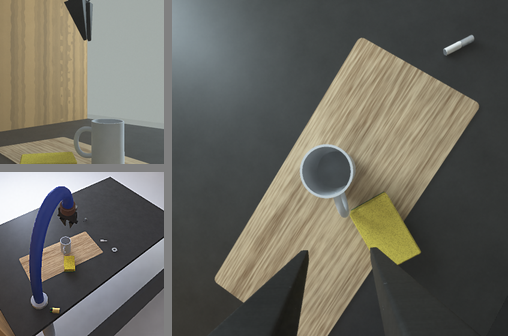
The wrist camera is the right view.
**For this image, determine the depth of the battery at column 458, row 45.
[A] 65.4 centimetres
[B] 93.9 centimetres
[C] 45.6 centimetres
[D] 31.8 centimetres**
D

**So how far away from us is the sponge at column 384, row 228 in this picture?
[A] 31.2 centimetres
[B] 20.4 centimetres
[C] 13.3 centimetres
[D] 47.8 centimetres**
A

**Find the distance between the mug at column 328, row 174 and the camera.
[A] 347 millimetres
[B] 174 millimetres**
A

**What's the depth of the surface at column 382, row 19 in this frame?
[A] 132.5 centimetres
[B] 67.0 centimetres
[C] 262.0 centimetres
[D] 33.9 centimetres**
D

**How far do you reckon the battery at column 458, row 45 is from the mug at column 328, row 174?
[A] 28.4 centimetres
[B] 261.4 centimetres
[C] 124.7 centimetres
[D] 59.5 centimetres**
A

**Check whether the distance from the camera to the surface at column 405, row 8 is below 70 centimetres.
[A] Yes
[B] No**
A

